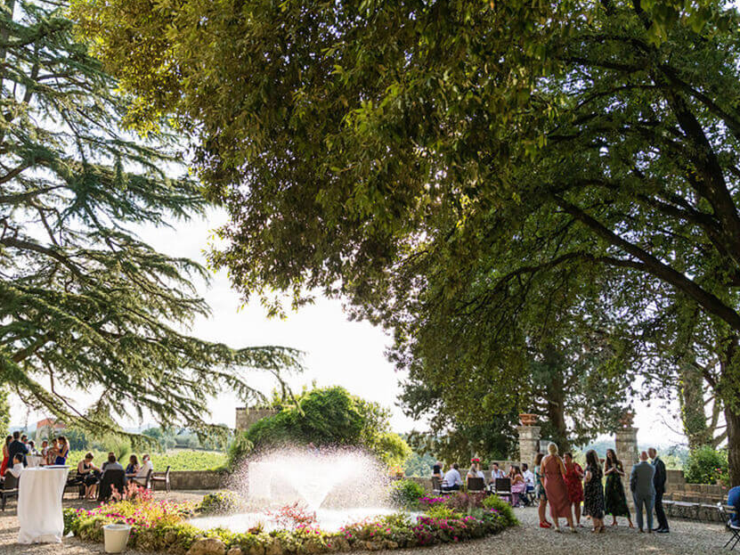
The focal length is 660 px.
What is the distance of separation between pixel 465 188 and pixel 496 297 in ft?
18.5

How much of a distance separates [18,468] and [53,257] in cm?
482

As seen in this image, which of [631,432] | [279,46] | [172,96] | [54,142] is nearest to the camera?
[279,46]

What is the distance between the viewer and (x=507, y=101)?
14.8ft

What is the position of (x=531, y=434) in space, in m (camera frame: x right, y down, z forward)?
(4.65, 4.56, 19.80)

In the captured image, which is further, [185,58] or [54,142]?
[54,142]

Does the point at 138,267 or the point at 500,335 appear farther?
the point at 138,267

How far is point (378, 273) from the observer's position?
24.3ft

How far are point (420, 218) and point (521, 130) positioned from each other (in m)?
1.15

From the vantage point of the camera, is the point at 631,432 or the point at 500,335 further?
the point at 631,432

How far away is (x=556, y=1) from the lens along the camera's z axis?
4.87 metres

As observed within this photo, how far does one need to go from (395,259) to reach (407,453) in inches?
575

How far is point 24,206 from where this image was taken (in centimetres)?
1605

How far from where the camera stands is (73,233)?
15.8m

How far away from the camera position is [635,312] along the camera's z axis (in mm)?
12074

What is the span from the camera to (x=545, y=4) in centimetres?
423

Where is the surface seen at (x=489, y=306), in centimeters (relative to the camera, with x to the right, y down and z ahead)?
(179, 43, 1023)

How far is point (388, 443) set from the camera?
20.8 metres

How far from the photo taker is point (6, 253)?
14.6 metres

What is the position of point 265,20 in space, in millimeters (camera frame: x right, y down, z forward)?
(-837, -2052, 5260)

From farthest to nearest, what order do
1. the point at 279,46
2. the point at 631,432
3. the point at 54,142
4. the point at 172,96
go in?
the point at 631,432, the point at 54,142, the point at 172,96, the point at 279,46

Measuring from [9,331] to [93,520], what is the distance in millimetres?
4737

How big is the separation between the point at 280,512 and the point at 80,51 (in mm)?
10544
